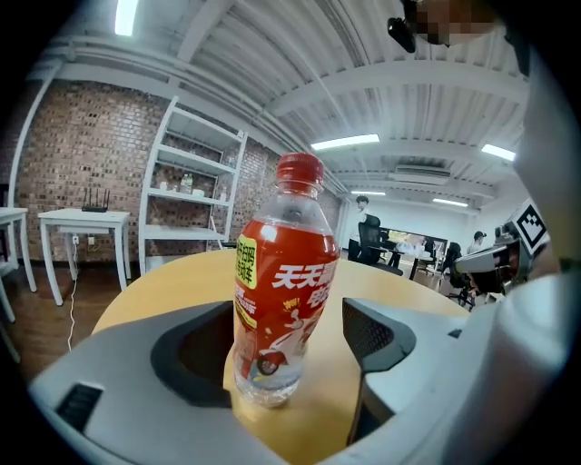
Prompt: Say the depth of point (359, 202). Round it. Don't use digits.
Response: Eight feet

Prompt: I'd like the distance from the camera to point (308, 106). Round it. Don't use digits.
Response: Six feet

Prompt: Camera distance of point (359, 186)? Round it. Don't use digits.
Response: Seventeen feet

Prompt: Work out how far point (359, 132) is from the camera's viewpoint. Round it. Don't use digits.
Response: Seven feet

